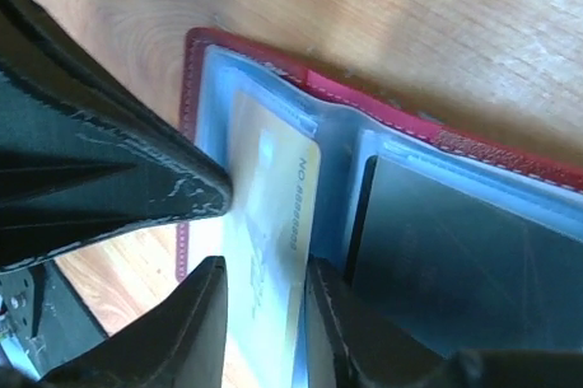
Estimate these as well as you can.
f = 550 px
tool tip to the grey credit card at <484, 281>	2.5 inches.
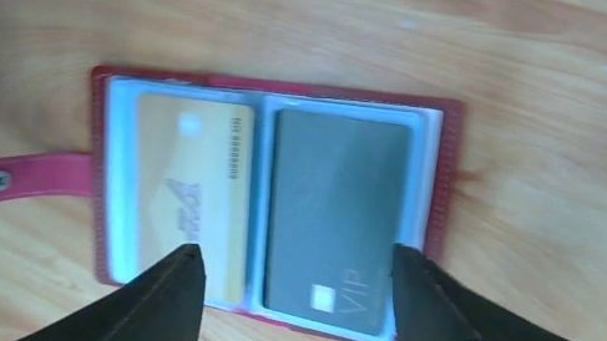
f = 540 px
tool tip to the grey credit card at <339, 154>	2.6 inches.
